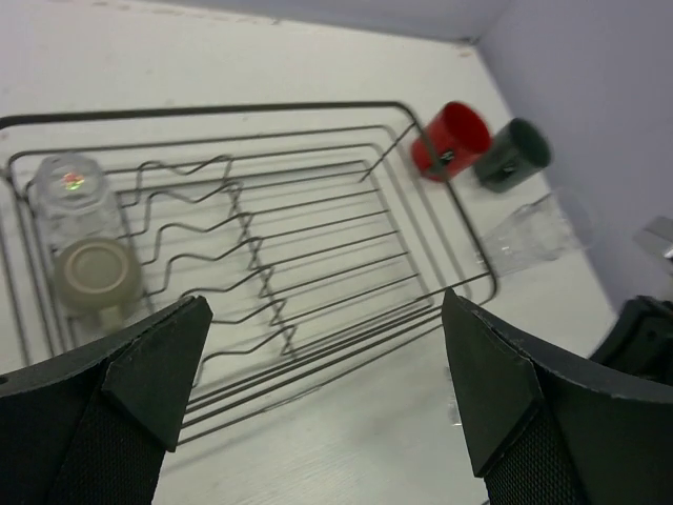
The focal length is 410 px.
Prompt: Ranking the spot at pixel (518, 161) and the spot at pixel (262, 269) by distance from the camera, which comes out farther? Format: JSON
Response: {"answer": "spot at pixel (518, 161)"}

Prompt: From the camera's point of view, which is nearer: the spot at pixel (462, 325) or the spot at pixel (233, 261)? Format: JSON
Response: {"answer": "spot at pixel (462, 325)"}

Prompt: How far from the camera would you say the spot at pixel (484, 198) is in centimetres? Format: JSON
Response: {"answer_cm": 66.3}

